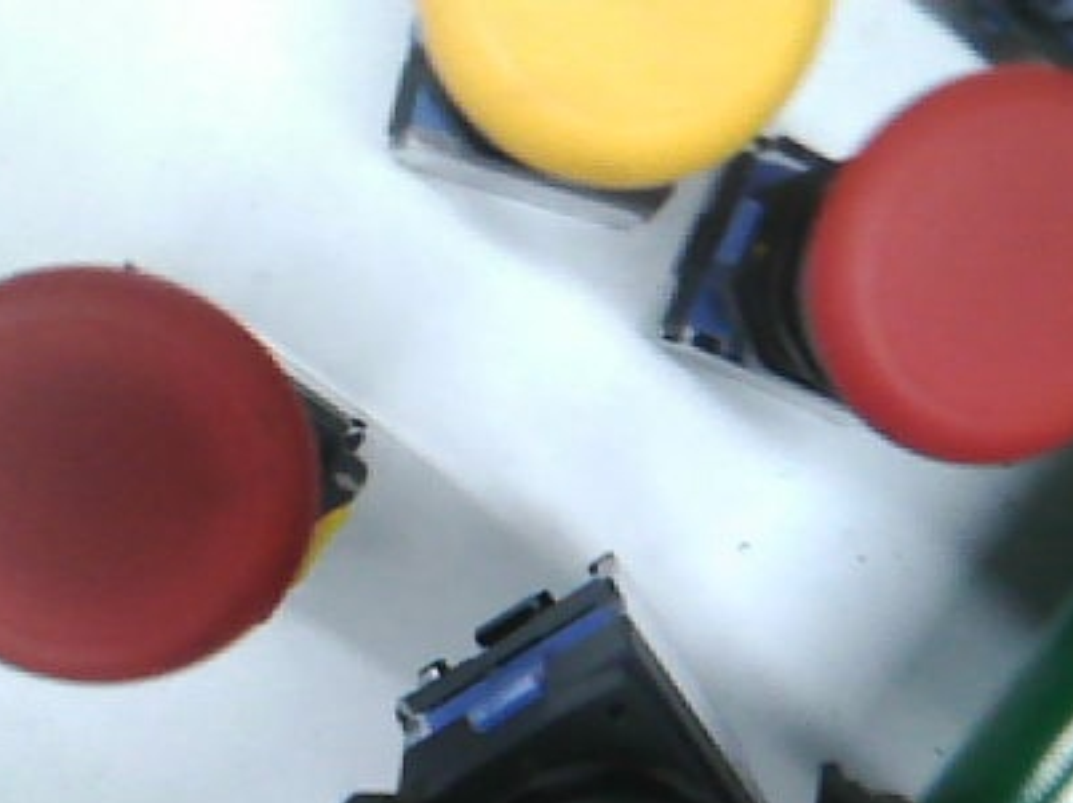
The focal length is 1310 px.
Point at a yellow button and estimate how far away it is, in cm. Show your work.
Pixel: (593, 92)
Opposite edges: (449, 94), (786, 94)
Apparent span = 786 - 449 = 337 px
True span ≈ 3.1 cm
Depth = focal length · true span / apparent span = 1310 · 3.1 / 337 = 12.1 cm
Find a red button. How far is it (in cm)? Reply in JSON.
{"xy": [94, 454], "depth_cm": 11.6}
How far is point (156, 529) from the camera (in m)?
0.119
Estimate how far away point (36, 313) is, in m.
0.114
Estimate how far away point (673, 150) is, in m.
0.120
